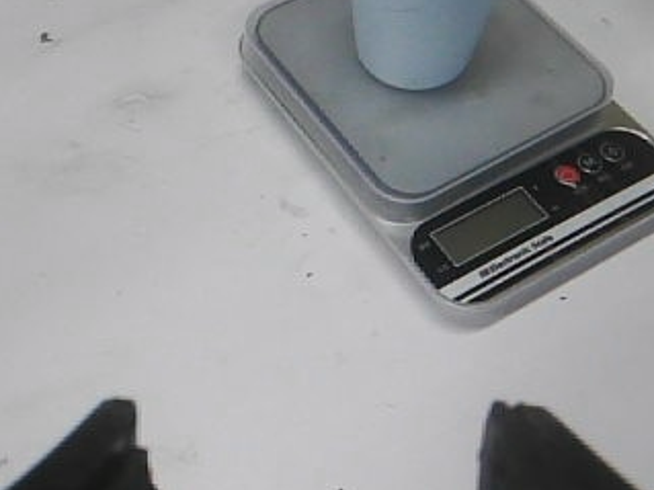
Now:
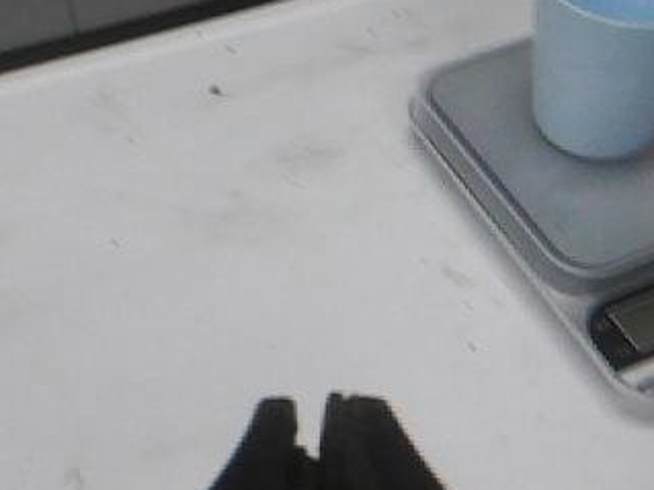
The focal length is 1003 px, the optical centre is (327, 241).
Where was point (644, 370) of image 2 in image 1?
[460, 282]
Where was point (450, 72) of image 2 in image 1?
[275, 9]
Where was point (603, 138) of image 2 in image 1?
[417, 69]
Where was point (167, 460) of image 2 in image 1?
[25, 413]
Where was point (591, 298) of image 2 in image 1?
[412, 222]
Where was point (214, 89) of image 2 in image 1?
[43, 36]
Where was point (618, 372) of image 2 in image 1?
[437, 287]
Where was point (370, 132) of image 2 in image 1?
[203, 71]
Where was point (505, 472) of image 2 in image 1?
[343, 390]
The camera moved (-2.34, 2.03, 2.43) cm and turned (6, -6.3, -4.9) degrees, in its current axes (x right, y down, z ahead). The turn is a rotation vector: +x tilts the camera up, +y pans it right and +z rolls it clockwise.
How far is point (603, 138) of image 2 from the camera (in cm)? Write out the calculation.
In image 1: (417, 69)
Lens distortion: small
With the camera's turn undone = (417, 69) rotated by (-6, 6.3, 4.9) degrees = (538, 187)
Disparity in x = 538 − 603 = -65 px
Pixels from centre = 538 − 327 = 211 px
Depth = (focal length × move right − pixels from centre × move ahead) ÷ disparity = (1003 × (-2.34) − 211 × 2.43) ÷ (-65) = (-2347.02 − 512.73) ÷ (-65) = -2859.75 ÷ (-65) = 44.0 cm
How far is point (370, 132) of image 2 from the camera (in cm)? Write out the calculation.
In image 1: (203, 71)
Lens distortion: small
With the camera's turn undone = (203, 71) rotated by (-6, 6.3, 4.9) degrees = (325, 173)
Disparity in x = 325 − 370 = -45 px
Pixels from centre = 325 − 327 = -2 px
Depth = (focal length × move right − pixels from centre × move ahead) ÷ disparity = (1003 × (-2.34) − (-2) × 2.43) ÷ (-45) = (-2347.02 − (-4.86)) ÷ (-45) = -2342.16 ÷ (-45) = 52.0 cm
